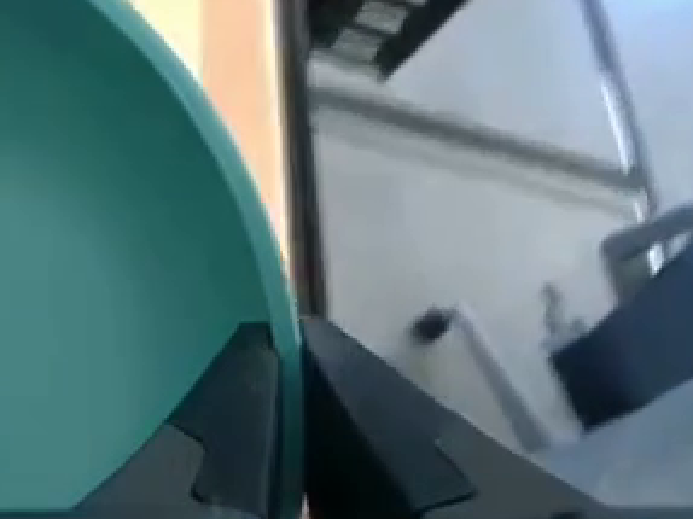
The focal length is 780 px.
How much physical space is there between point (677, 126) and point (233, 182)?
2621mm

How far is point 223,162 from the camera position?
0.098 metres

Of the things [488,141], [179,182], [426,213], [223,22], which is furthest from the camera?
[488,141]

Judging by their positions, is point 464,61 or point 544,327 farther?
point 464,61

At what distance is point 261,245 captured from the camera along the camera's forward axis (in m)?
0.099

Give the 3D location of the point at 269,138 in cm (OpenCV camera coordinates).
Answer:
(-4.7, -7.1, 45.8)

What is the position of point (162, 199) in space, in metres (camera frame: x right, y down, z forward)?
(-0.030, -0.010, 0.123)

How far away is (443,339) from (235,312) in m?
1.596

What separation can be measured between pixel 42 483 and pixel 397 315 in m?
1.525

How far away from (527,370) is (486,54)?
34.38 inches

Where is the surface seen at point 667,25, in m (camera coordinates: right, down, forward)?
(1.037, -0.775, 2.742)

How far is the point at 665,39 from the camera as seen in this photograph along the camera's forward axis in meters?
2.694

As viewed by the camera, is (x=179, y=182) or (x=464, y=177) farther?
(x=464, y=177)

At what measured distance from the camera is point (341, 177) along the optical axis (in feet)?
5.624

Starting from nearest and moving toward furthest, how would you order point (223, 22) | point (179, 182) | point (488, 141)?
point (179, 182) < point (223, 22) < point (488, 141)

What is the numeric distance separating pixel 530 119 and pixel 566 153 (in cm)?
13.1

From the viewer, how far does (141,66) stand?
0.108 metres

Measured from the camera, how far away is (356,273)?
1.633 metres

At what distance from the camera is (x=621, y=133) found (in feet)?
7.690

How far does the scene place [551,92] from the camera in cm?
223.7

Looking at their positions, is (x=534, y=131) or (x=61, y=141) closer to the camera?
(x=61, y=141)

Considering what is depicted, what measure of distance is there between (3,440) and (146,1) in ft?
1.220

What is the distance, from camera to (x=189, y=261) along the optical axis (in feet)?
0.408
